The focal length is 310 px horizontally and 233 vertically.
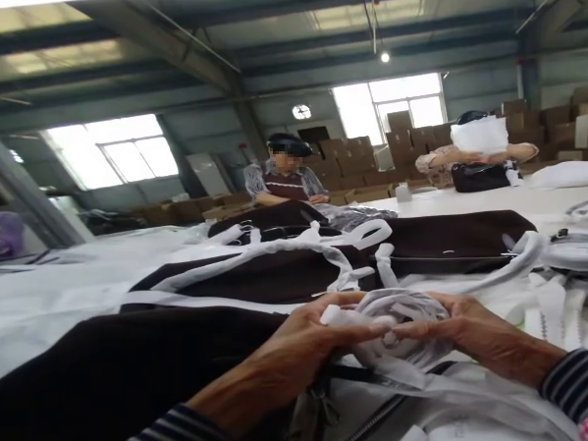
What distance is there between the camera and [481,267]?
436 mm

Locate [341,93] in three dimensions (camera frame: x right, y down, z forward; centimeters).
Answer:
(88.6, -298.6, 579.0)

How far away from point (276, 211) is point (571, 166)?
1205 mm

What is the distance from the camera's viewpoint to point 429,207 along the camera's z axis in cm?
126.2

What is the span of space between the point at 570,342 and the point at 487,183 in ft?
4.01

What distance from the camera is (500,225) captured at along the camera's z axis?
513 millimetres

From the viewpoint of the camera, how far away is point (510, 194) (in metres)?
1.07

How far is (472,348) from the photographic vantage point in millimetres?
217

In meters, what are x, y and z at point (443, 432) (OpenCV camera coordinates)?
(0.112, 0.226, 0.203)

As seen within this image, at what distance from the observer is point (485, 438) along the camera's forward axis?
181mm

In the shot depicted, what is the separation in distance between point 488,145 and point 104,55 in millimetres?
6637

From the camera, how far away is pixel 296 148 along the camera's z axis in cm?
176.2

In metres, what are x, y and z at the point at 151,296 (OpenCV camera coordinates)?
(-0.190, 0.147, 0.524)

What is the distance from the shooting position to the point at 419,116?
16.696 ft

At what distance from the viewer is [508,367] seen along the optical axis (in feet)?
0.67
